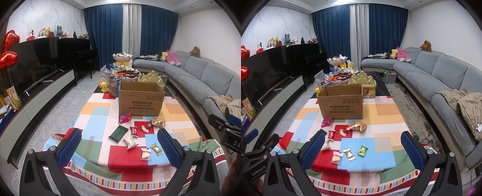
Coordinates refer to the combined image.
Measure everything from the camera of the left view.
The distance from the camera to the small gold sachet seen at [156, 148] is 32.6 centimetres.
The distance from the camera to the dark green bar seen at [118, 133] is 40.0 centimetres.
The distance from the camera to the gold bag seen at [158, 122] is 41.3 centimetres.
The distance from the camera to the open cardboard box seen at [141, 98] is 44.2 centimetres.
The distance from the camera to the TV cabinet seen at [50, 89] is 105.3 centimetres.
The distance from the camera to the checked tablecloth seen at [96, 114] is 51.9 centimetres.
